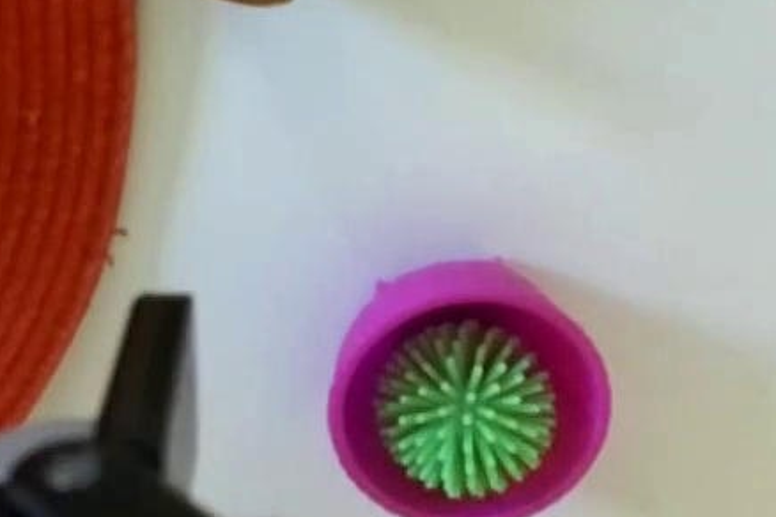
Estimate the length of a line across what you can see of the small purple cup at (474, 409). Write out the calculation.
Real size ~ 6.0 cm
Edges: (358, 316), (572, 487)
Apparent size = sqrt((572 - 358)**2 + (487 - 316)**2) = 274 px
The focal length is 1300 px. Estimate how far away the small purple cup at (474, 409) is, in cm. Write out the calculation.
Depth = focal length * real size / apparent size = 1300 * 6.0 / 274 = 28.5 cm
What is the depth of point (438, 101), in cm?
29.4
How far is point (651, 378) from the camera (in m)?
0.320
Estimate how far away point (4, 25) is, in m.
0.283
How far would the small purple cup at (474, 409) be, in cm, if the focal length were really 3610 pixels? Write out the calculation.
Depth = focal length * real size / apparent size = 3610 * 6.0 / 274 = 79.1 cm
